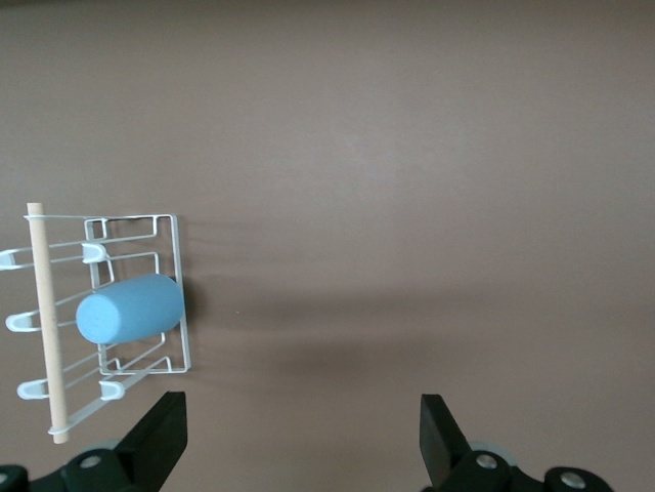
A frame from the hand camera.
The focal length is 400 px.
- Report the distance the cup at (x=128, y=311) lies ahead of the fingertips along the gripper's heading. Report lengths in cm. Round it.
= 26
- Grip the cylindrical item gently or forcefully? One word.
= Gently
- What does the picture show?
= A blue rounded cylindrical object, likely a cup, lies in a white wire rack with a wooden bar on a plain surface, with black gripper fingers at the bottom edge.
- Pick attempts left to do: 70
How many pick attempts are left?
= There are 70 pick attempts left.
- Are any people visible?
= No, nobody is visible.
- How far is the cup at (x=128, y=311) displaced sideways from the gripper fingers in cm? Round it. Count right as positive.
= -21
